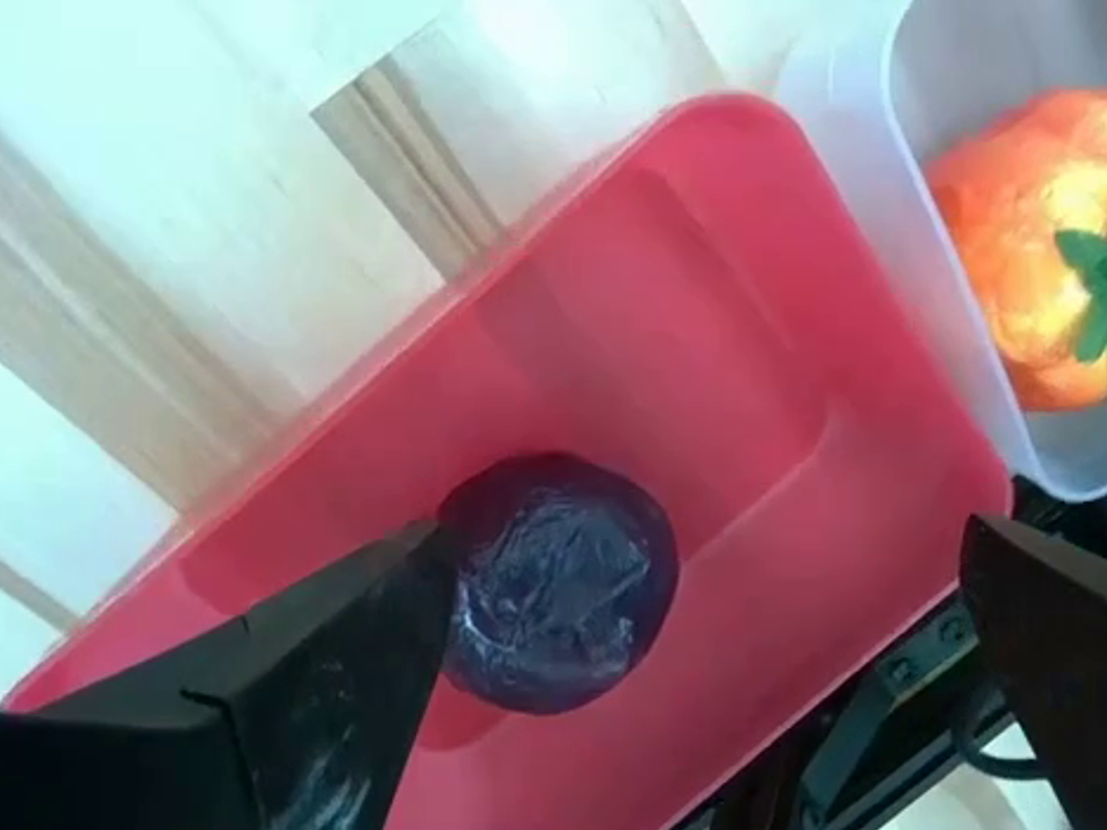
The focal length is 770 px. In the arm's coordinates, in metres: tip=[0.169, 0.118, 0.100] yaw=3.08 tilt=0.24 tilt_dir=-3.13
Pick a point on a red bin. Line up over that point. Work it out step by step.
Red bin: at (654, 301)
Spot straight below the gripper: (582, 359)
Gap right in the picture ~ 0.020 m
Gap up in the picture ~ 0.014 m
Picture right, in the arm's axes = (cos(yaw), sin(yaw)) = (cos(3.08), sin(3.08)) = (-0.998, 0.062)
Picture up, in the arm's axes = (-sin(yaw), cos(yaw)) = (-0.062, -0.998)
Move = gap right * picture right + gap up * picture up = 0.020 * (-0.998, 0.062) + 0.014 * (-0.062, -0.998) = (-0.021, -0.013) m
New position = tip + move = (0.169, 0.118) + (-0.021, -0.013) = (0.148, 0.105) m
Length of the move = sqrt((-0.021)**2 + (-0.013)**2) = 0.025 m
Already lined up (within 0.02 m)? 0.025 >= 0.02, so no
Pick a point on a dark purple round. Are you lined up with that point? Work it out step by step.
Dark purple round: at (561, 585)
Spot straight below the gripper: (582, 359)
Gap right in the picture ~ -0.014 m
Gap up in the picture ~ -0.036 m
Picture right, in the arm's axes = (cos(yaw), sin(yaw)) = (cos(3.08), sin(3.08)) = (-0.998, 0.062)
Picture up, in the arm's axes = (-sin(yaw), cos(yaw)) = (-0.062, -0.998)
Move = gap right * picture right + gap up * picture up = -0.014 * (-0.998, 0.062) + (-0.036) * (-0.062, -0.998) = (0.016, 0.035) m
New position = tip + move = (0.169, 0.118) + (0.016, 0.035) = (0.185, 0.153) m
Length of the move = sqrt(0.016**2 + 0.035**2) = 0.038 m
Lined up (within 0.02 m)? 0.038 >= 0.02, so no
